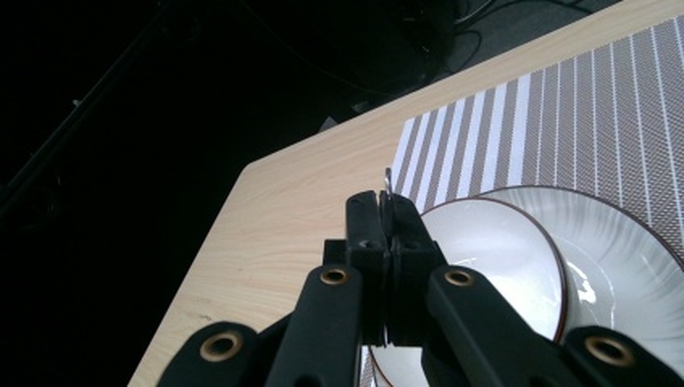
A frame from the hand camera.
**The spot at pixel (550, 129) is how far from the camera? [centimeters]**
Estimated at 28.5 cm.

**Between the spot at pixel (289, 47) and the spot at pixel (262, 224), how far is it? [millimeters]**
Approximately 1138 mm.

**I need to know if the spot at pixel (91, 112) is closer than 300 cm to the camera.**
yes

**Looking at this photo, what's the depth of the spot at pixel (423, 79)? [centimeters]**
Approximately 163.8 cm.

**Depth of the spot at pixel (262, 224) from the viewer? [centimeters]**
Depth: 58.0 cm.

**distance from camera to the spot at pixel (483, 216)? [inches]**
About 8.0 in.

